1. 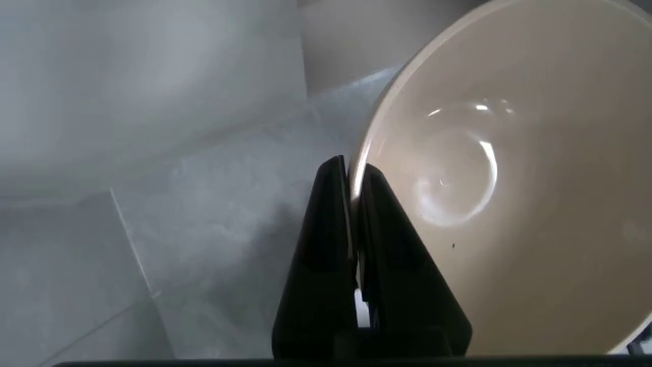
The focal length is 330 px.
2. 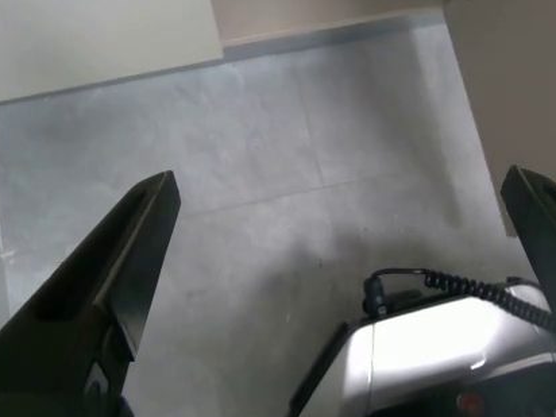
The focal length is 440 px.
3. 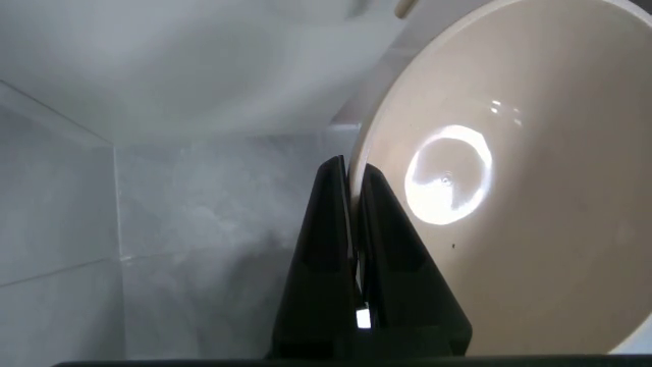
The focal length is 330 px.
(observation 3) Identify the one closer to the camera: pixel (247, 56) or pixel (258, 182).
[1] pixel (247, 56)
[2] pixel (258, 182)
1
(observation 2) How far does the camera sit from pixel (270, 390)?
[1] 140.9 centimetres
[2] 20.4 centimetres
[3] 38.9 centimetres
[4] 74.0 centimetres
4
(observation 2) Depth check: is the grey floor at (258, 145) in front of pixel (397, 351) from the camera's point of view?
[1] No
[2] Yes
1
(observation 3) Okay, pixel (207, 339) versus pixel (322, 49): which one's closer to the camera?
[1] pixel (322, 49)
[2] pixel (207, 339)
1
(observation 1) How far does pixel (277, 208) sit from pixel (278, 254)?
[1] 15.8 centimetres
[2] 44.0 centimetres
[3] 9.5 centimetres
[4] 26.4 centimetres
3
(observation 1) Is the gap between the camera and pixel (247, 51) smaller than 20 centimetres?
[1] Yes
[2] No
2
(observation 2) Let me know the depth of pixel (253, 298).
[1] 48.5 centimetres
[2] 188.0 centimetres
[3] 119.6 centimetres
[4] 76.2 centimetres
4
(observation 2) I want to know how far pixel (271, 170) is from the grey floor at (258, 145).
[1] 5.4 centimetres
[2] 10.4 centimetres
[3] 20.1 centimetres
1
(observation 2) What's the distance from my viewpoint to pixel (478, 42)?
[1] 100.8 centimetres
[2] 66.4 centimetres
2
